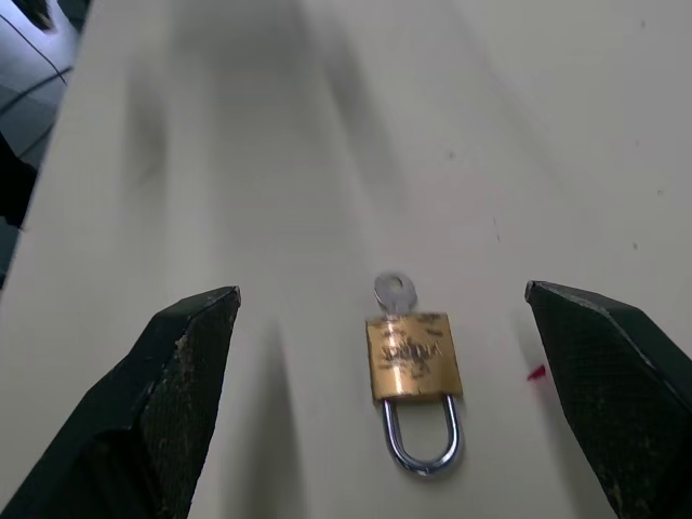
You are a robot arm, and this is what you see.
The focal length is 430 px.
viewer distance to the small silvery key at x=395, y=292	5.5 in
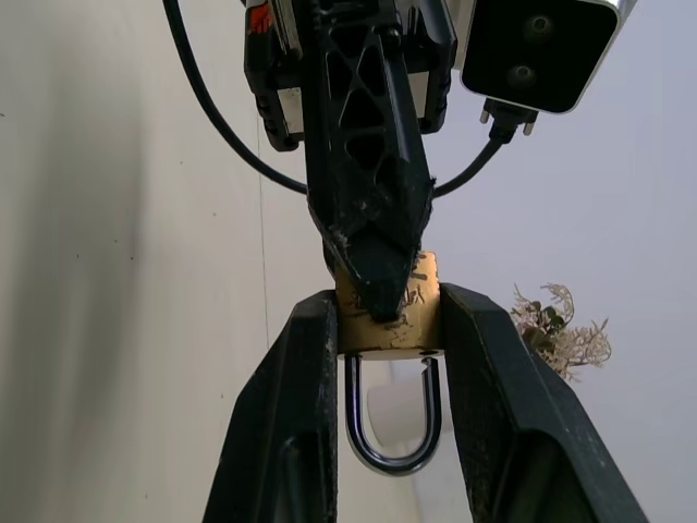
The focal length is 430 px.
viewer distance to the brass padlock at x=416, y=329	3.4 in
